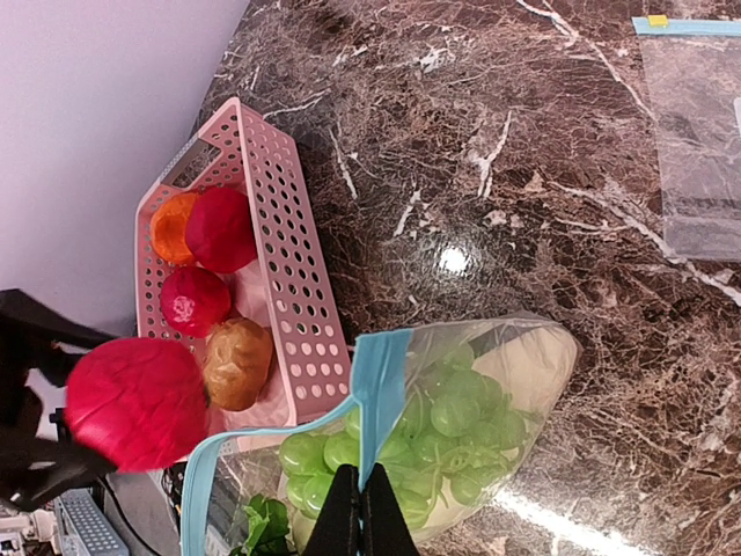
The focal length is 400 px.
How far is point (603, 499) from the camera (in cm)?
18.3
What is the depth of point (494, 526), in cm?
21.9
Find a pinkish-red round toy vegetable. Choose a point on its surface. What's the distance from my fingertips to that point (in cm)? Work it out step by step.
Where the fingertips would meet: at (361, 480), depth: about 9.4 cm
Pinkish-red round toy vegetable: at (220, 238), depth: about 33.6 cm
Ahead = object depth - fingertip depth = 33.6 - 9.4 = 24.2 cm
Right of the fingertips: about -12.4 cm
Down from the fingertips: about -8.8 cm
Straight-line distance = sqrt(ahead^2 + right^2 + down^2) = sqrt(24.2^2 + (-12.4)^2 + (-8.8)^2) = 28.6 cm
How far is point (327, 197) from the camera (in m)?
0.349
